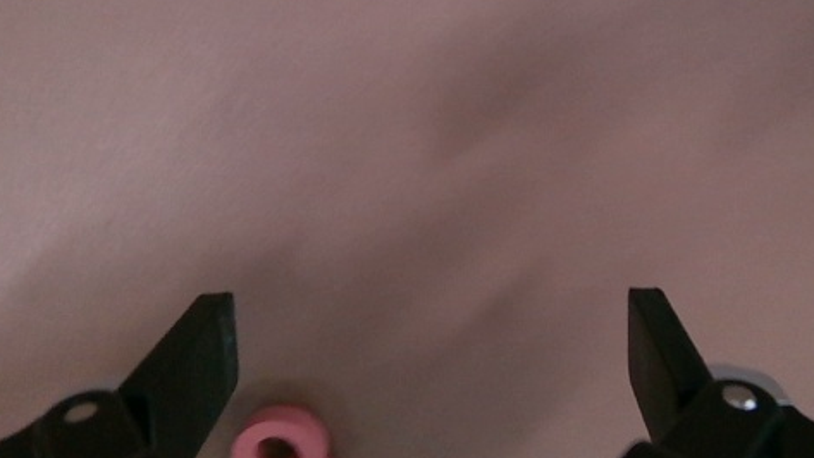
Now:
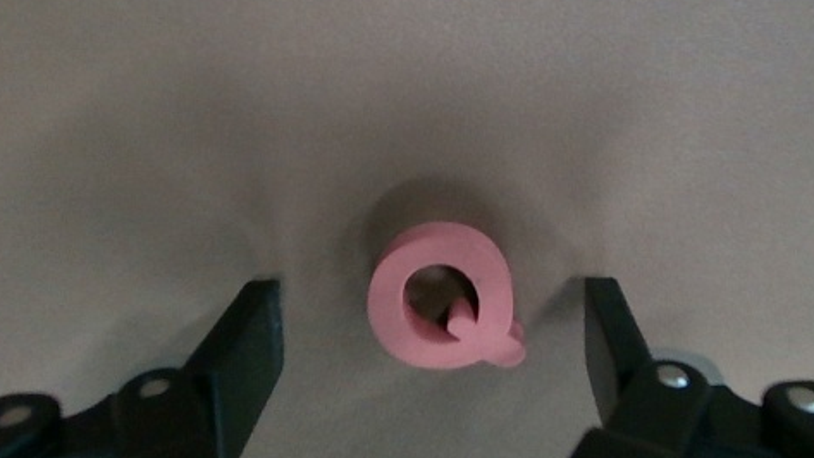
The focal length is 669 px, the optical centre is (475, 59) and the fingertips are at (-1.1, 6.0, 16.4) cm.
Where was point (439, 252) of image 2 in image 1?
[282, 430]
